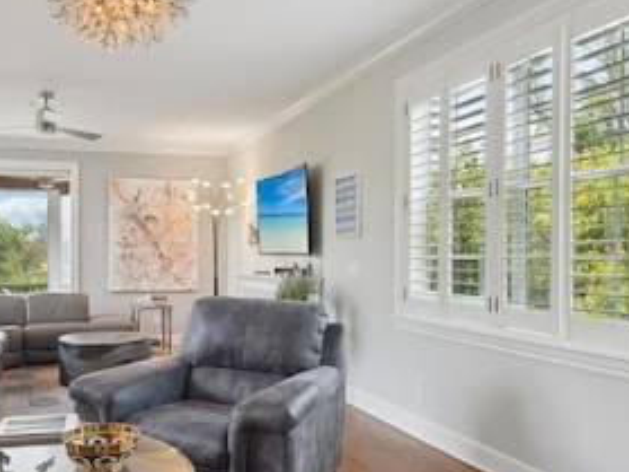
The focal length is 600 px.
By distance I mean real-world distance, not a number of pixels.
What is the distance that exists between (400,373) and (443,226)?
1.11 meters

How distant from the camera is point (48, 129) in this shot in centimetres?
473

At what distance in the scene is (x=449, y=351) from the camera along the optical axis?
3.77m

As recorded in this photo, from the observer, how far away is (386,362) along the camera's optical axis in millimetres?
4422

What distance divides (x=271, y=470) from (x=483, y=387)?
61.0 inches

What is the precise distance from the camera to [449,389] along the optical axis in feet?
12.3

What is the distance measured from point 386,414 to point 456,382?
836 mm

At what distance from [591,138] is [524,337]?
100 cm

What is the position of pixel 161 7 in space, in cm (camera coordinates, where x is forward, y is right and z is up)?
(240, -63, 92)

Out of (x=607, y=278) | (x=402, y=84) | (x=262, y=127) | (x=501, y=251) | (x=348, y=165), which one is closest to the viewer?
(x=607, y=278)

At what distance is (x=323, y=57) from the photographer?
4.59m

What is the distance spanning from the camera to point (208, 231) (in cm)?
828

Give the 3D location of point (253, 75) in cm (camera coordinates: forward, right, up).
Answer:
(493, -53, 130)

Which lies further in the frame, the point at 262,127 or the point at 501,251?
the point at 262,127

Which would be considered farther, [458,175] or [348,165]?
[348,165]

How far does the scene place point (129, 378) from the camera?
288cm

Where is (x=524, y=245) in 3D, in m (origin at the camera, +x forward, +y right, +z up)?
(3.27, 1.04, -0.05)

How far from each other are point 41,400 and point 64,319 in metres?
1.91

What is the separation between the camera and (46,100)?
507cm

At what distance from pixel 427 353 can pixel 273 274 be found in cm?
256

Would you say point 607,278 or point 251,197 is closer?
point 607,278

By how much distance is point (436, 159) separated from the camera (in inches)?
156

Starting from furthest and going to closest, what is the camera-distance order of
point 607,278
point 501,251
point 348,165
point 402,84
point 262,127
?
point 262,127, point 348,165, point 402,84, point 501,251, point 607,278
